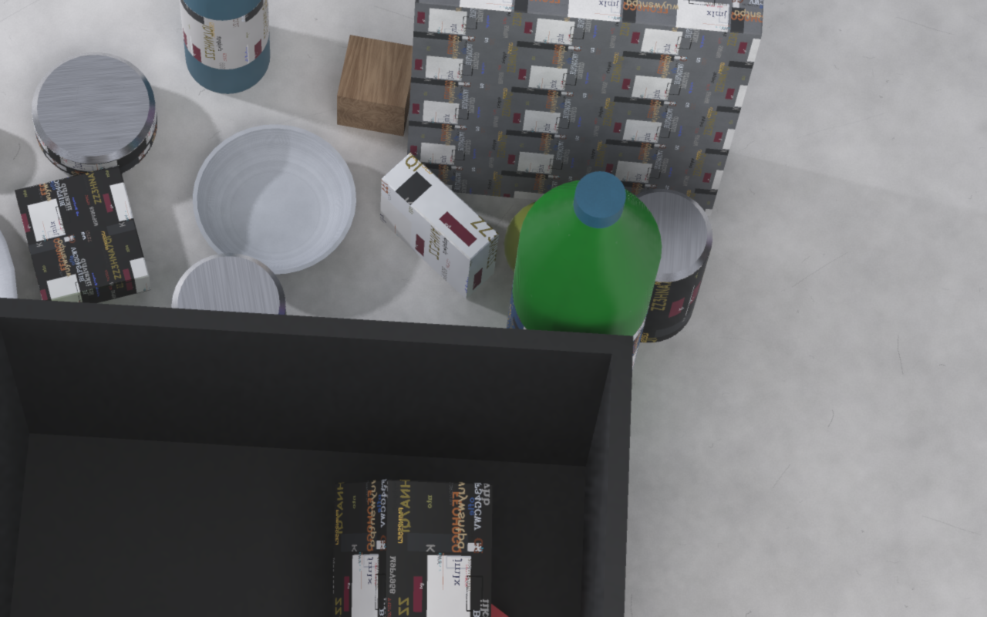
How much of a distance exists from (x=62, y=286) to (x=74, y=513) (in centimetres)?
15.5

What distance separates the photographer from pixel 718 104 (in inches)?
79.69

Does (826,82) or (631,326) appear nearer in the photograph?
(631,326)

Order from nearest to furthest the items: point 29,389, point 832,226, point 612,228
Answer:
point 612,228 → point 29,389 → point 832,226

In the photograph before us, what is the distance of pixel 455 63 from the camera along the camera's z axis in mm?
2000

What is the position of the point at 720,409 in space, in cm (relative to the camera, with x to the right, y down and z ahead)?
(15.5, 6.9, 214.1)

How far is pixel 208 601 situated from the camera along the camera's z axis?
2.072 meters

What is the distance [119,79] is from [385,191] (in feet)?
0.675

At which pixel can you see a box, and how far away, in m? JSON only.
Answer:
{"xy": [580, 92], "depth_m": 2.024}

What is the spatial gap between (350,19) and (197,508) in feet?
1.244

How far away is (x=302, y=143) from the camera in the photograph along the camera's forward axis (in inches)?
85.75

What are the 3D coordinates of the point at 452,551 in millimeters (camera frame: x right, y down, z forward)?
(-26, 152, 1974)

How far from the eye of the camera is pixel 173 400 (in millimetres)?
2034

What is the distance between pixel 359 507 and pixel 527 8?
33.1 centimetres

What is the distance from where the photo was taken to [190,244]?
216.7 centimetres

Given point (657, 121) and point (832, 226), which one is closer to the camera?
point (657, 121)

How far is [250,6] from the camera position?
210.1 cm

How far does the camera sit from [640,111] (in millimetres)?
2043
